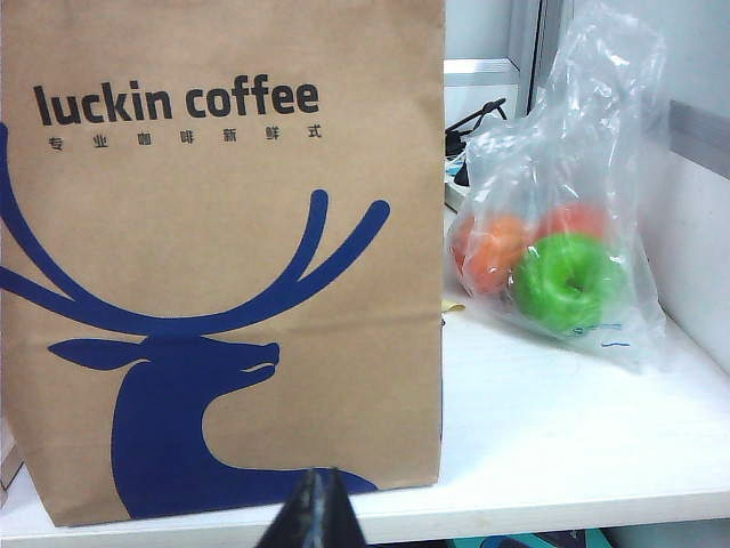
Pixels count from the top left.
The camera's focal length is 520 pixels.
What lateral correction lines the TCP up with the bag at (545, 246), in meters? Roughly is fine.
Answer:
Roughly 0.13 m to the right.
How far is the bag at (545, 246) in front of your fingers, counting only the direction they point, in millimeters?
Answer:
278 mm.
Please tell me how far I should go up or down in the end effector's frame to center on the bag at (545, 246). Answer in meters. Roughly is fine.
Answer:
Move the gripper 0.10 m down.
